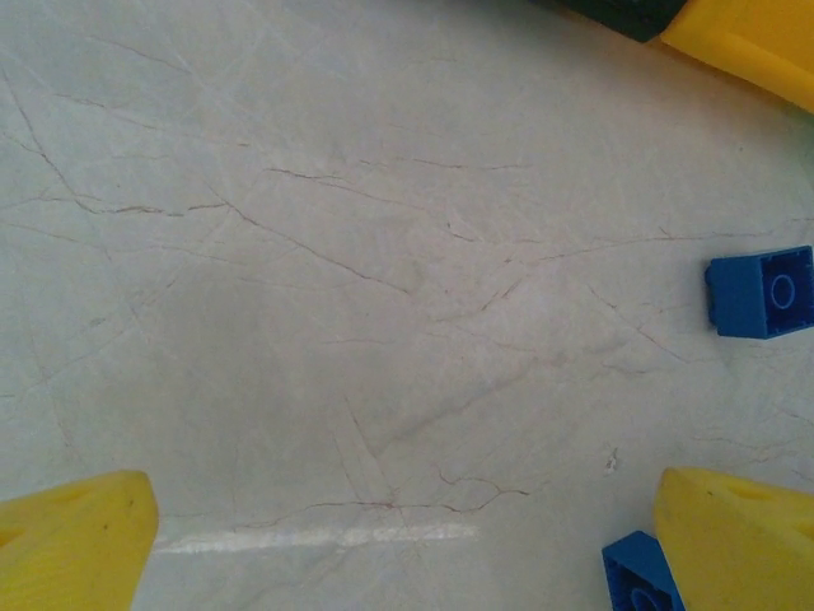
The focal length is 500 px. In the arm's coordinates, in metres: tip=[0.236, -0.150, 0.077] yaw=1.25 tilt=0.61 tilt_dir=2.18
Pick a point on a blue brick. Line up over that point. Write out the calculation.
Blue brick: at (763, 290)
Where the gripper would land: (322, 430)
Offset right in the image ≈ 0.165 m
Offset up in the image ≈ 0.043 m
Image right, in the arm's axes = (cos(yaw), sin(yaw)) = (cos(1.25), sin(1.25)) = (0.315, 0.949)
Image up, in the arm's axes = (-sin(yaw), cos(yaw)) = (-0.949, 0.315)
Move = offset right × image right + offset up × image up = 0.165 × (0.315, 0.949) + 0.043 × (-0.949, 0.315) = (0.011, 0.170) m
Target = tip + move = (0.236, -0.150) + (0.011, 0.170) = (0.247, 0.020) m
Distance to move = √(0.011² + 0.170²) = 0.170 m
Lined up already (within 0.02 m)? 0.170 ≥ 0.02, so no
